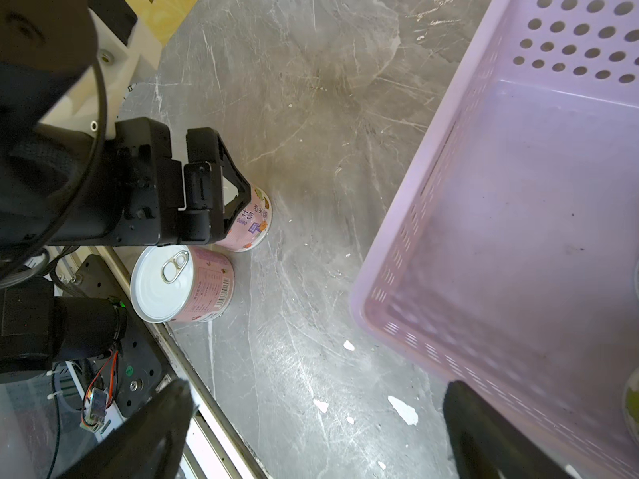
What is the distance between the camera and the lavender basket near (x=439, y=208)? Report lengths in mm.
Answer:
The lavender basket near (x=439, y=208) sits about 251 millimeters away.
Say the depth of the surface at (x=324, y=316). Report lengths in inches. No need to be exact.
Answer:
10 inches or so.
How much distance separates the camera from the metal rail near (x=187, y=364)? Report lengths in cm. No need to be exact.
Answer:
Roughly 29 centimeters from the viewpoint.
